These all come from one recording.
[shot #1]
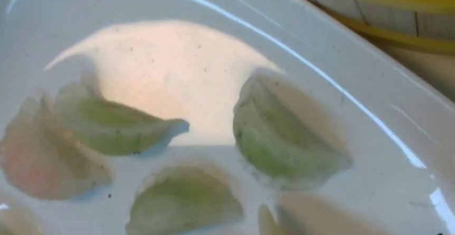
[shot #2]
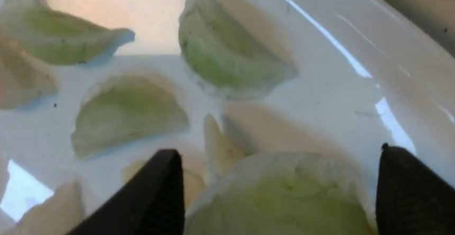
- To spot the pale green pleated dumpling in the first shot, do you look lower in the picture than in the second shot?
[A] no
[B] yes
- B
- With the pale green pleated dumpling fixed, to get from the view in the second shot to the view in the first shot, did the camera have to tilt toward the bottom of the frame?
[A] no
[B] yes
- A
